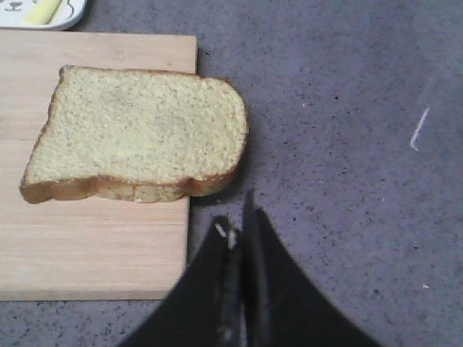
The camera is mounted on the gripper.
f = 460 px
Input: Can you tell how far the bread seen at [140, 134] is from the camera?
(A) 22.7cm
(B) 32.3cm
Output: B
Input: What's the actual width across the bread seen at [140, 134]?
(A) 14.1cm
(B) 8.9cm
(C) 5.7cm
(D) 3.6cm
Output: A
